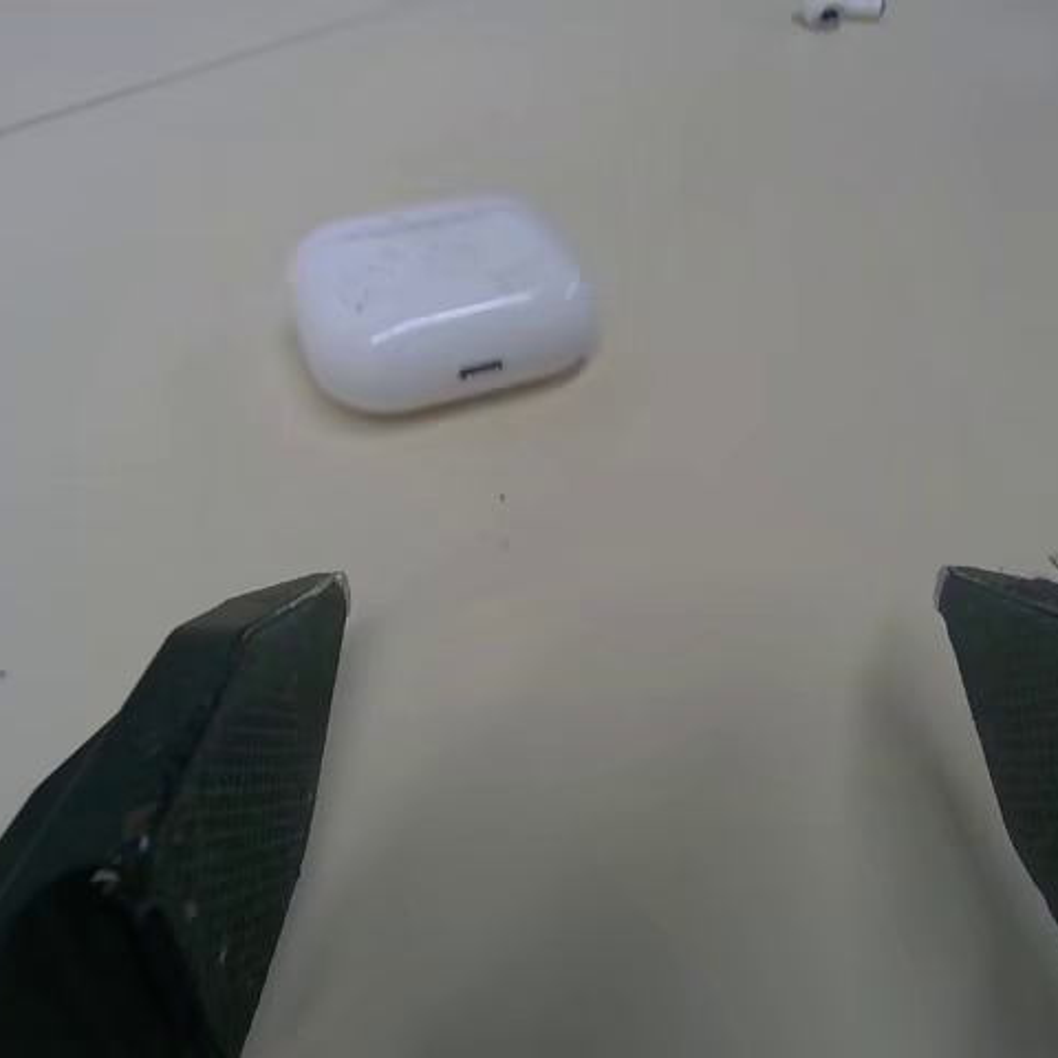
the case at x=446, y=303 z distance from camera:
0.141 m
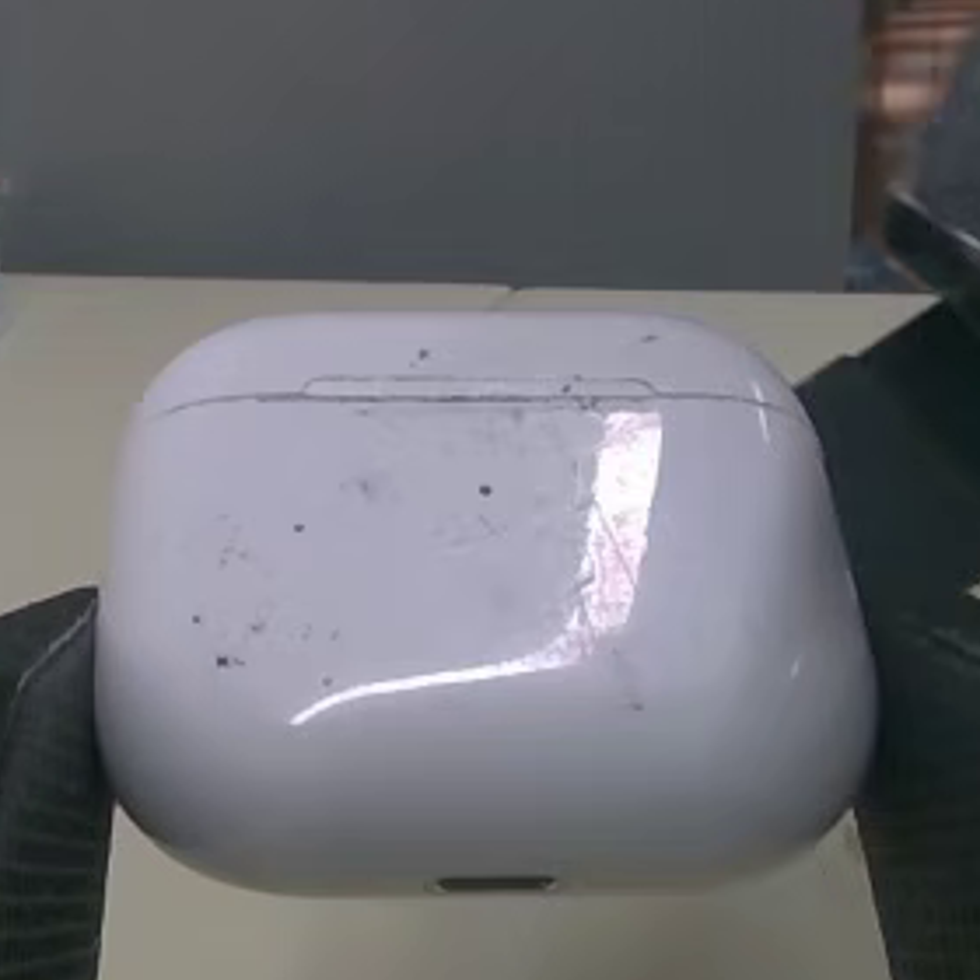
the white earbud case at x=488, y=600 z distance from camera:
0.083 m
